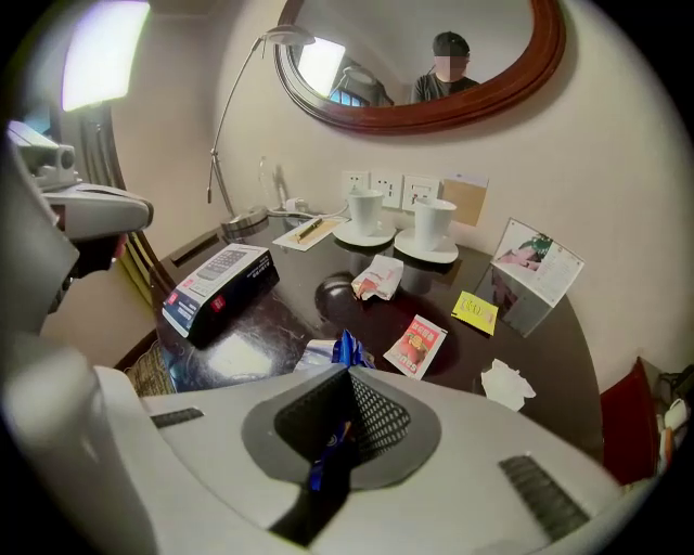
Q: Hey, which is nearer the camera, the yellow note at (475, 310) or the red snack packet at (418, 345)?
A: the red snack packet
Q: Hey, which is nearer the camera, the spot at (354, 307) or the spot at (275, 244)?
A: the spot at (354, 307)
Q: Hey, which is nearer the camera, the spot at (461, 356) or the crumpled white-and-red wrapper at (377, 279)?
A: the spot at (461, 356)
